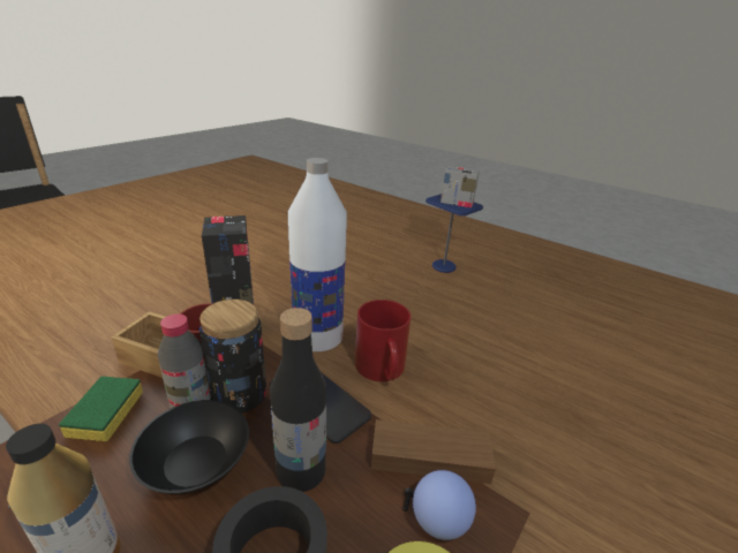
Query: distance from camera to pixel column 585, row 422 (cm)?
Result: Roughly 62.7 centimetres
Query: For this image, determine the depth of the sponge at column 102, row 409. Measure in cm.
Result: Roughly 56.7 centimetres
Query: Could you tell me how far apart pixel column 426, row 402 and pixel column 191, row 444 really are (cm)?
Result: Roughly 32.5 centimetres
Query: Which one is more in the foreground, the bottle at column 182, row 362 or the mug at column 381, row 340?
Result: The bottle
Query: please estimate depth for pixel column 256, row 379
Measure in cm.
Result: Roughly 59.0 centimetres
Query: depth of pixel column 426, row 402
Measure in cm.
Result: Roughly 64.3 centimetres
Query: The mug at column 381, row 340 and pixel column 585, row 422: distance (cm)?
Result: Roughly 31.8 centimetres
